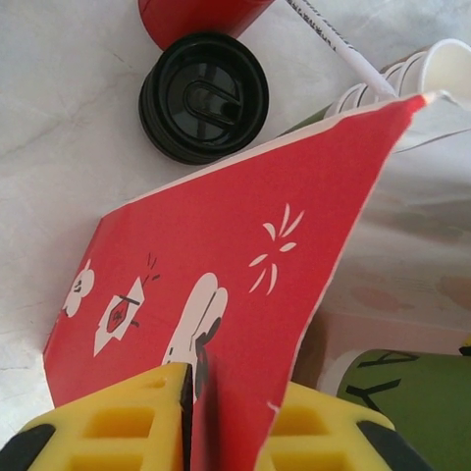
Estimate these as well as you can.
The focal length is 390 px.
(1) Rejecting the object shown higher in the frame, which of the black lid near (x=204, y=96) or the green paper cup near (x=427, y=392) would be chosen? Format: JSON
Solution: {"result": "the green paper cup"}
(2) To retreat from the green paper cup near (x=427, y=392), should a gripper at the image's centre head left or right in the picture? Format: JSON
Solution: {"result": "left"}
(3) Would turning the camera left reduce the error in centring the green paper cup near (x=427, y=392)? Format: JSON
Solution: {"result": "no"}
